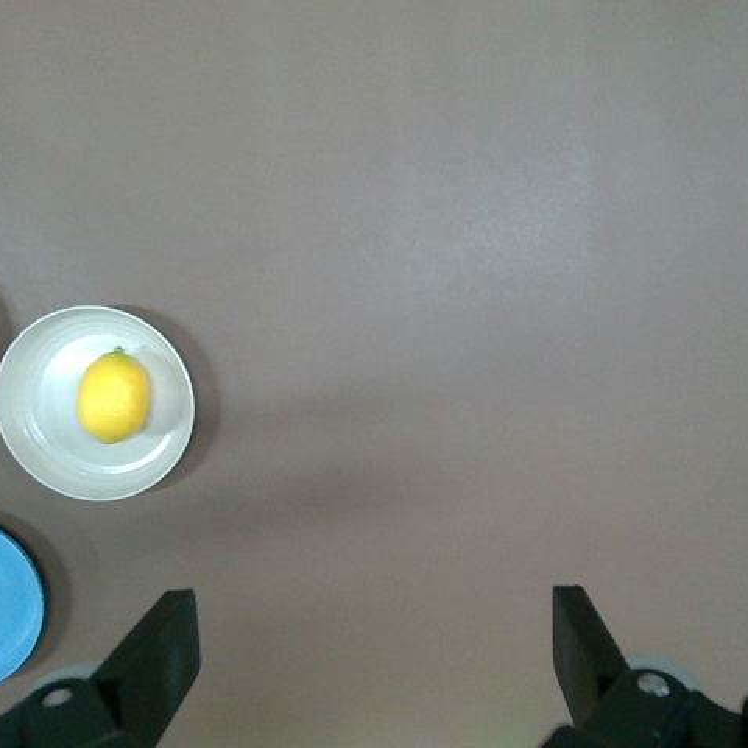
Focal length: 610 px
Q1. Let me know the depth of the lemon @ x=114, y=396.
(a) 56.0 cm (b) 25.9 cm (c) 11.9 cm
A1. a

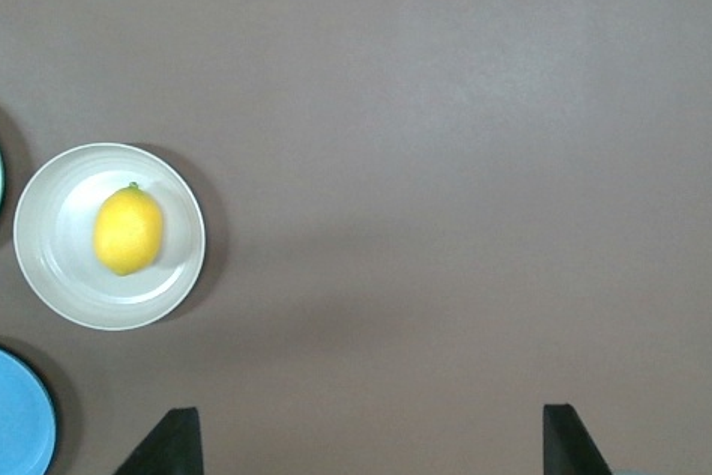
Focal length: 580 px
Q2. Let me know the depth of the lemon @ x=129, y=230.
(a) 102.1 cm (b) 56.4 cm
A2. b

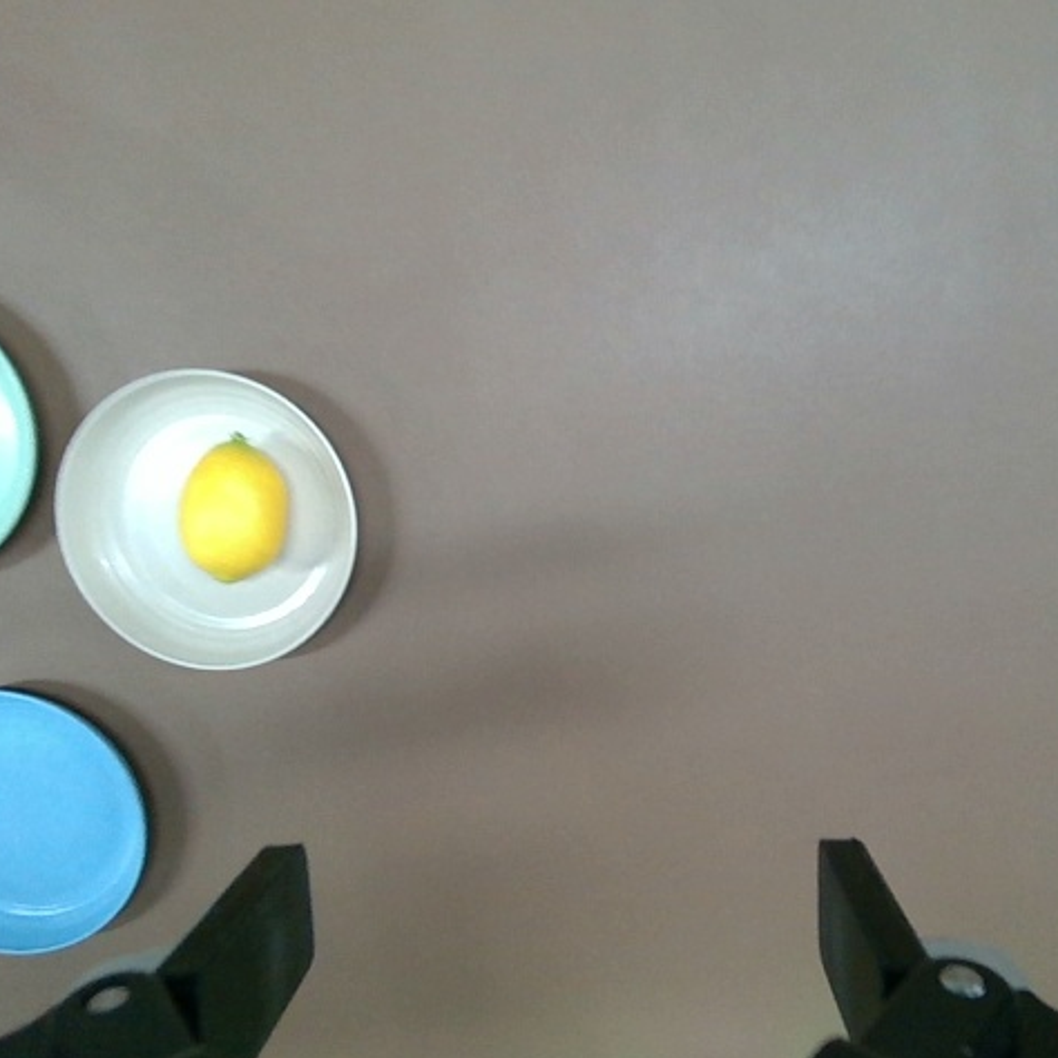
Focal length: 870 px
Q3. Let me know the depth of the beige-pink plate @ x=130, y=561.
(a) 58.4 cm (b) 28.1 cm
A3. a

